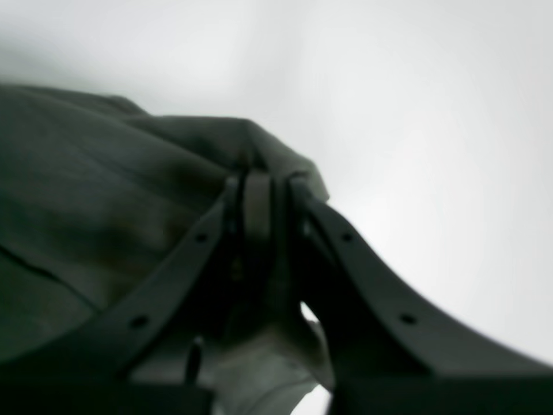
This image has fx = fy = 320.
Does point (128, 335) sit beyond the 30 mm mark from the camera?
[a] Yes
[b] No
a
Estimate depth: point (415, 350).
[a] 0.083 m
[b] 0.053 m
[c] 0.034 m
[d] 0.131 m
b
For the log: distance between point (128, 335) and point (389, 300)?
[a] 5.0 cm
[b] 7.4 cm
a
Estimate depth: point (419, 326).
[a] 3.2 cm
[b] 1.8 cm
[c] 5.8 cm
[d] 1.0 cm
c
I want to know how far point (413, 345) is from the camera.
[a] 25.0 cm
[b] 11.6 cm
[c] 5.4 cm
c
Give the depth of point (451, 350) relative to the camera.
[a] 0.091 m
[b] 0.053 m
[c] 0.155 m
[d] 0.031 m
b
